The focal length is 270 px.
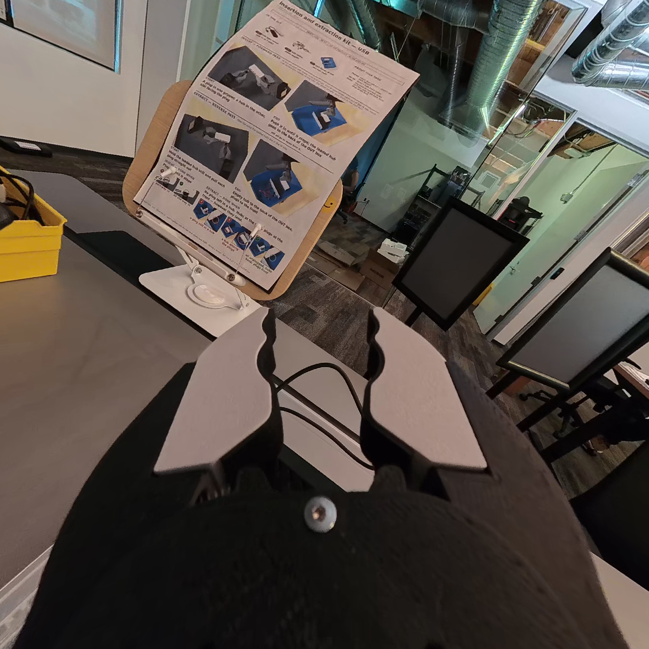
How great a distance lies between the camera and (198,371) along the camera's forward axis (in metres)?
0.09

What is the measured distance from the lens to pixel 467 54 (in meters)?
3.87

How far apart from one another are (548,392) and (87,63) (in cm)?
551.1

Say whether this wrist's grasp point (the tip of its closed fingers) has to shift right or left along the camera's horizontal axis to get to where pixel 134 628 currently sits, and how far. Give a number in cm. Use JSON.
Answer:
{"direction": "left", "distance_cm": 2.5}

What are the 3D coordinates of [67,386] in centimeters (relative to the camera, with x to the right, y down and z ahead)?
(-31.3, 7.6, 33.2)

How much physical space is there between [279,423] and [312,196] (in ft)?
1.30

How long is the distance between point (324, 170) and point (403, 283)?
1.908 ft

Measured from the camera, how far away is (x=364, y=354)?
206.4 cm

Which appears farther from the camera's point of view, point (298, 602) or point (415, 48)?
point (415, 48)

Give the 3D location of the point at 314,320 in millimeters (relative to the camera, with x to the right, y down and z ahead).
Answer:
(-76, -30, 2136)

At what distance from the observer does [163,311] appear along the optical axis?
1.624 ft

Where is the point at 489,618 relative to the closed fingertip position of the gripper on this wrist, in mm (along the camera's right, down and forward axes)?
(25, 49, -106)

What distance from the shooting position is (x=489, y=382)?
8.788 ft

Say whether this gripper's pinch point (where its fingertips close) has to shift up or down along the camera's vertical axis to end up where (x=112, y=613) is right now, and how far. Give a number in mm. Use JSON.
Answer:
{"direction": "down", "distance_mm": 49}

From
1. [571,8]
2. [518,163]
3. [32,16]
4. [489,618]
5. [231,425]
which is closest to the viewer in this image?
[489,618]

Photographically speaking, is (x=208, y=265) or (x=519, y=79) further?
(x=519, y=79)

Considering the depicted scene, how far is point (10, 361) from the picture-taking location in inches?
12.80

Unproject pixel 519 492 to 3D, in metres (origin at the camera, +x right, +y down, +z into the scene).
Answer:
(0.041, 0.035, 0.057)

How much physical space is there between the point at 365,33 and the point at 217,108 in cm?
589.0

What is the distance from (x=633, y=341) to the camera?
2.198 feet

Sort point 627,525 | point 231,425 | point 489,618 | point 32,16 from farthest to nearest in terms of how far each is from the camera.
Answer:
point 32,16 → point 627,525 → point 231,425 → point 489,618

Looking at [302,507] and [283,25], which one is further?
[283,25]

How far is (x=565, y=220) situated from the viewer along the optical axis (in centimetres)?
364.5

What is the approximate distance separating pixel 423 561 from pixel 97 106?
12.454 feet

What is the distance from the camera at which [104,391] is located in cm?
34.7

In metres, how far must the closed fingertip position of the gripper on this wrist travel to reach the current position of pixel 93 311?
0.46

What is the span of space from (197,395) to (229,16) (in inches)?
187.59
